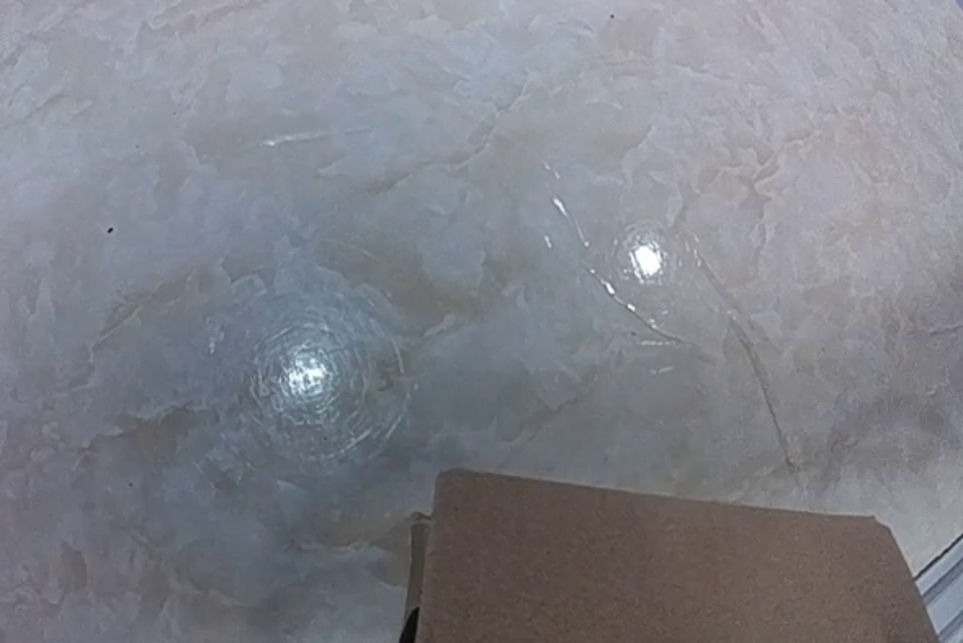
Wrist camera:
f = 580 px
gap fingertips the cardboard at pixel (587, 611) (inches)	1.0
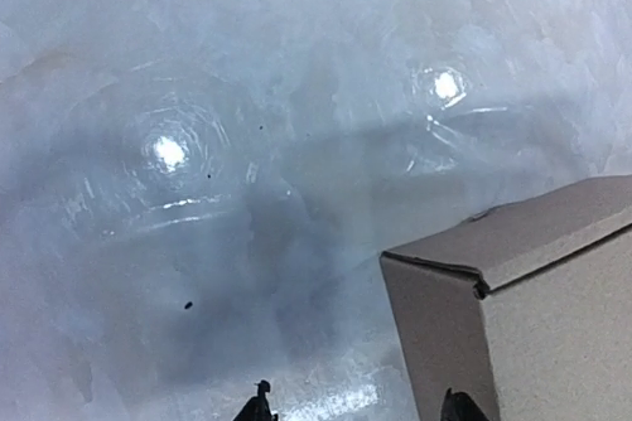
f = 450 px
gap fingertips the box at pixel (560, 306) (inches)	2.1
